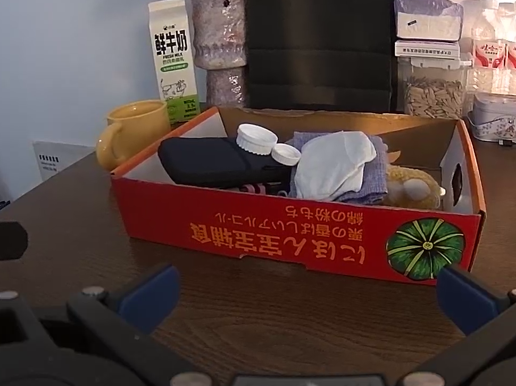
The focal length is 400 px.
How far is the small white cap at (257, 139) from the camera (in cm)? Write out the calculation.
Physical size: about 3.8 cm
Edge pixels: (237, 132), (273, 145)
Size in the image = sqrt((273 - 237)^2 + (145 - 132)^2) = 38 px
Distance = focal length * physical size / size in the image = 400 * 3.8 / 38 = 40.0 cm
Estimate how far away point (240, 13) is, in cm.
66.4
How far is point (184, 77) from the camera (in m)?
0.692
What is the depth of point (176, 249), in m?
0.355
